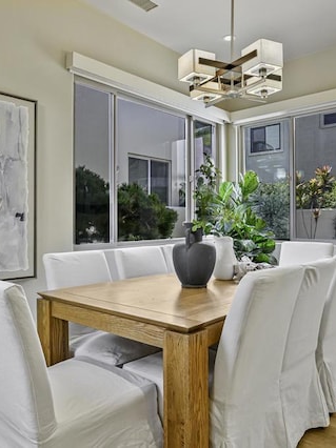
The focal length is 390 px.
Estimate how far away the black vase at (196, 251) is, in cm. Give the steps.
Opposite edges: (192, 222), (192, 288)
Actual size ~ 39.3 cm
Size in pixels = 288 - 222 = 66 px
Distance from the camera = focal length * actual size / size in pixels = 390 * 39.3 / 66 = 232.2 cm
